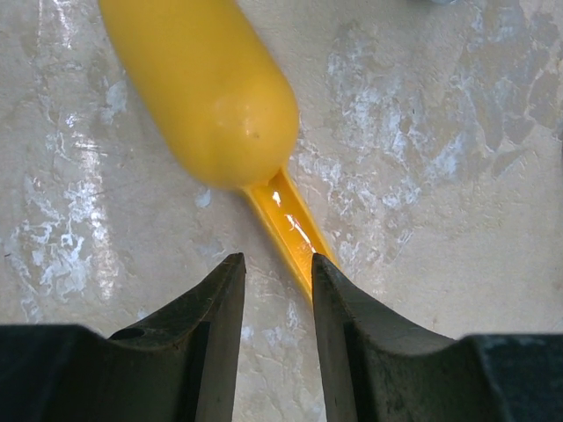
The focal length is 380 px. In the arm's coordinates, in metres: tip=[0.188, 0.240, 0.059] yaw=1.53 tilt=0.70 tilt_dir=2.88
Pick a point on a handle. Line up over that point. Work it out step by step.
Handle: at (287, 219)
Where the gripper would land: (257, 253)
Error right in the image ≈ 0.012 m
Error up in the image ≈ 0.020 m
Image right, in the arm's axes = (cos(yaw), sin(yaw)) = (cos(1.53), sin(1.53)) = (0.041, 0.999)
Image up, in the arm's axes = (-sin(yaw), cos(yaw)) = (-0.999, 0.041)
Move = error right × image right + error up × image up = 0.012 × (0.041, 0.999) + 0.020 × (-0.999, 0.041) = (-0.019, 0.013) m
New position = tip + move = (0.188, 0.240) + (-0.019, 0.013) = (0.169, 0.253) m
Distance to move = √((-0.019)² + 0.013²) = 0.023 m
Lined up to begin with (within 0.02 m)? 0.023 ≥ 0.02, so no
